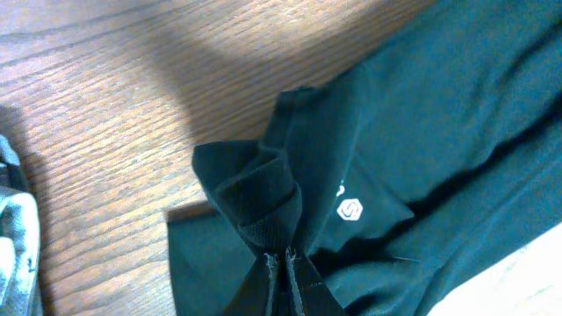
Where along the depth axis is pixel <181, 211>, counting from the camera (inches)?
9.8 in
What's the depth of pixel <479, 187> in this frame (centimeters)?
27.6 cm
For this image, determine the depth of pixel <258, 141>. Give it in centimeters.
24.9 cm
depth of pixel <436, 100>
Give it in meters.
0.278 m
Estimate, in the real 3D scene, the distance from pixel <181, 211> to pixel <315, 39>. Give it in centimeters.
19.7 cm
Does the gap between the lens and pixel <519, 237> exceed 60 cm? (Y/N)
N
